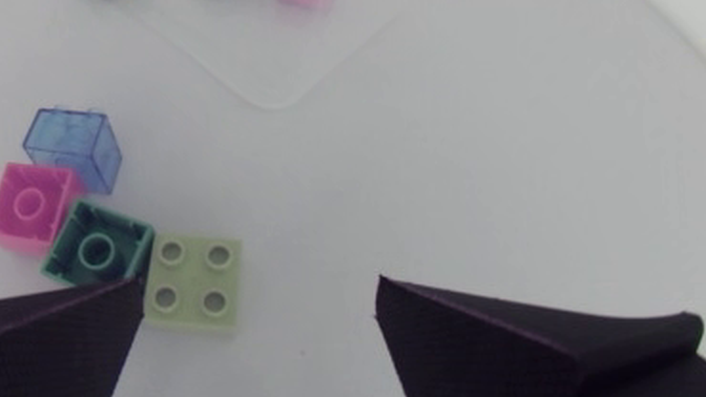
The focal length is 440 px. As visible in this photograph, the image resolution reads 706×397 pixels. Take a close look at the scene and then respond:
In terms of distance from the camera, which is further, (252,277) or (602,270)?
(602,270)

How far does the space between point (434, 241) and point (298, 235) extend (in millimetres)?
59

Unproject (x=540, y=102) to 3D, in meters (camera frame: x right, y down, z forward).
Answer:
(0.118, -0.056, 0.247)

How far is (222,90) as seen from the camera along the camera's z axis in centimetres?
19.5

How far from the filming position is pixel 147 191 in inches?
6.44

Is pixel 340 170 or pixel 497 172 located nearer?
pixel 340 170

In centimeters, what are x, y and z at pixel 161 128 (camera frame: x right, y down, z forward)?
(-8.4, -3.1, 17.8)

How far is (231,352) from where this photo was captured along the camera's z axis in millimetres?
146

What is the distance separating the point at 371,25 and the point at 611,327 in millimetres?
219

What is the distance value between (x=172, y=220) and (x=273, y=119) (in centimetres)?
6.6

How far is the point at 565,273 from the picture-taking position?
196 mm

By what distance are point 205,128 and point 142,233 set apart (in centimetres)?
6.4

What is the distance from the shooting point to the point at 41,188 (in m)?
0.136

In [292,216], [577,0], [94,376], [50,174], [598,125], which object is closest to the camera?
[94,376]

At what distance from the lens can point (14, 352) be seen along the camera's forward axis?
4.6 centimetres

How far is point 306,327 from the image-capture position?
157 mm

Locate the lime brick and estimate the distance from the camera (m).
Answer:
(195, 275), 0.136 m

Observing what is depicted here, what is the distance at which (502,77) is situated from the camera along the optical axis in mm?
247
